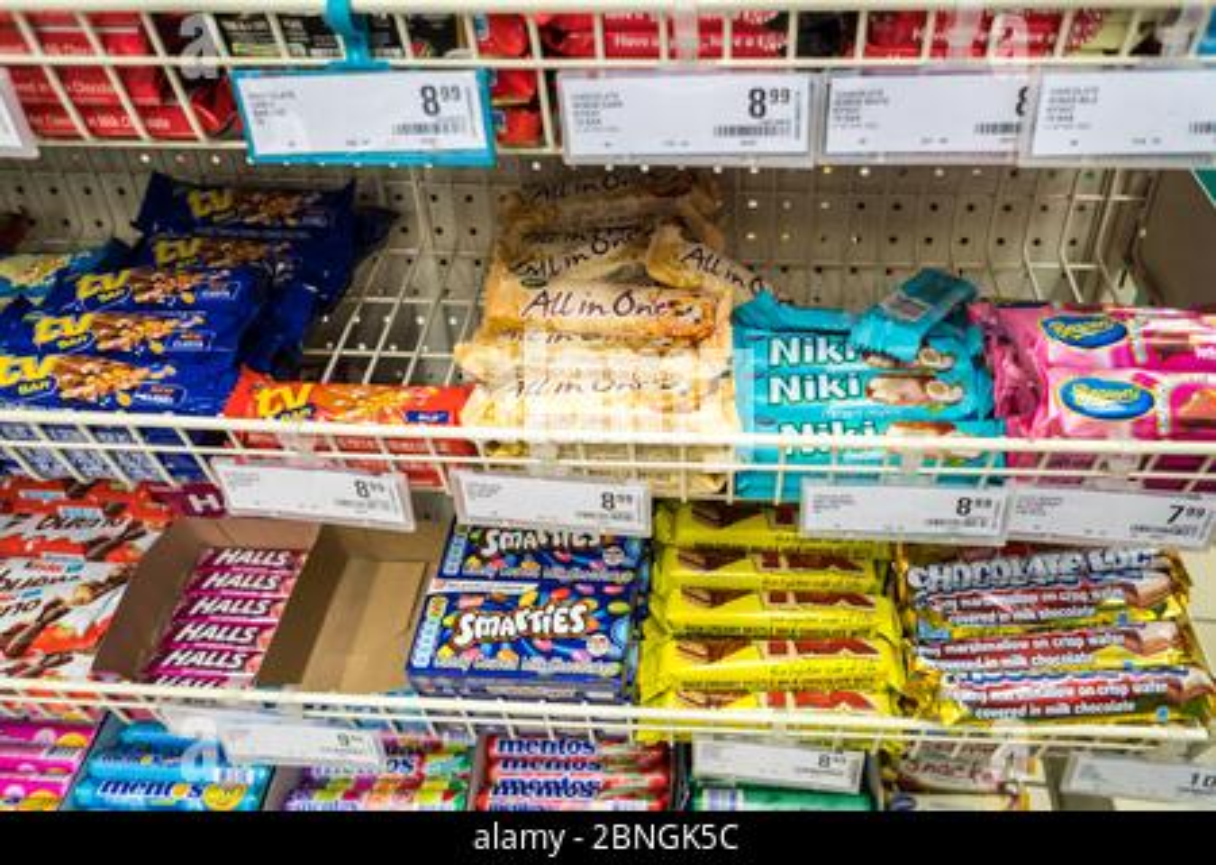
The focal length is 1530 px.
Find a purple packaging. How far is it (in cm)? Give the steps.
Location: (220, 636)
Endpoints: (160, 641), (274, 633)
Size in the image = sqrt((274 - 160)^2 + (641 - 633)^2) = 114 px
Physical size: about 7.3 cm
Depth = focal length * physical size / size in the image = 1530 * 7.3 / 114 = 98.0 cm
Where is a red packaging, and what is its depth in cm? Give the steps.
Location: (355, 412)
Endpoints: (228, 401), (471, 444)
Size in the image = sqrt((471 - 228)^2 + (444 - 401)^2) = 247 px
Physical size: about 13.3 cm
Depth = focal length * physical size / size in the image = 1530 * 13.3 / 247 = 82.4 cm
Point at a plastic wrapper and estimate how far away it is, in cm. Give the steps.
Location: (766, 571)
Endpoints: (655, 569), (884, 574)
Size in the image = sqrt((884 - 655)^2 + (574 - 569)^2) = 229 px
Physical size: about 13.9 cm
Depth = focal length * physical size / size in the image = 1530 * 13.9 / 229 = 92.9 cm
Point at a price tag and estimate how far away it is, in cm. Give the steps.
Location: (366, 117)
Endpoints: (241, 112), (490, 122)
Size in the image = sqrt((490 - 241)^2 + (122 - 112)^2) = 249 px
Physical size: about 11.5 cm
Depth = focal length * physical size / size in the image = 1530 * 11.5 / 249 = 70.7 cm
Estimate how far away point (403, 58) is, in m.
0.699
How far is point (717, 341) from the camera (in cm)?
84.7
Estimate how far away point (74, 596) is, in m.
0.987
